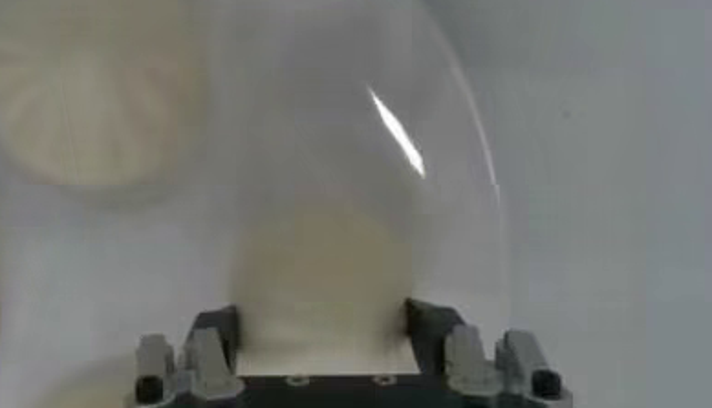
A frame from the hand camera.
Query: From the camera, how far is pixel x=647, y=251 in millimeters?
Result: 325 mm
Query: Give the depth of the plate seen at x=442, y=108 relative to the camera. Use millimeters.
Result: 247 mm
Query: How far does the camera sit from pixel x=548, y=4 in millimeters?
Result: 291 mm
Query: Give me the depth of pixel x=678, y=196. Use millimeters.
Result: 330 mm
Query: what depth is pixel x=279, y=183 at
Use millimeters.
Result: 241 mm
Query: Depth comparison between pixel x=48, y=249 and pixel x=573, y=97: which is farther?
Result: Pixel x=573, y=97
